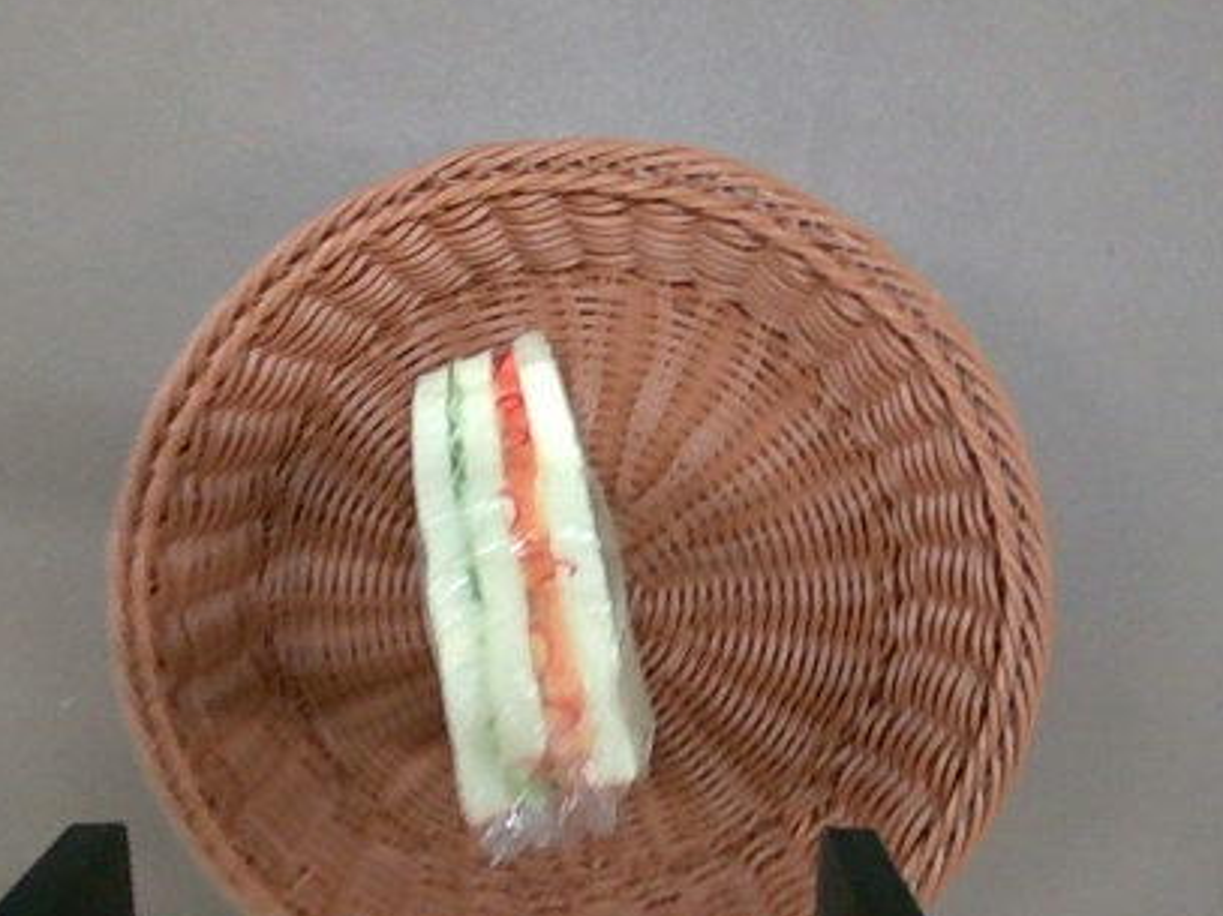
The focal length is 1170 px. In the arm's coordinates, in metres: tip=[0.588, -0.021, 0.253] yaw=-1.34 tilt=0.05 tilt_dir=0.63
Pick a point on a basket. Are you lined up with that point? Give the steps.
Basket: at (806, 448)
Spot straight below the gripper: (533, 601)
Gap right in the picture ~ 0.088 m
Gap up in the picture ~ 0.033 m
Picture right, in the arm's axes = (cos(yaw), sin(yaw)) = (cos(-1.34), sin(-1.34)) = (0.229, -0.973)
Picture up, in the arm's axes = (-sin(yaw), cos(yaw)) = (0.973, 0.229)
Move = gap right * picture right + gap up * picture up = 0.088 * (0.229, -0.973) + 0.033 * (0.973, 0.229) = (0.052, -0.078) m
Target = tip + move = (0.588, -0.021) + (0.052, -0.078) = (0.640, -0.099) m
Distance to move = sqrt(0.052**2 + (-0.078)**2) = 0.094 m
Lined up (within 0.02 m)? 0.094 >= 0.02, so no
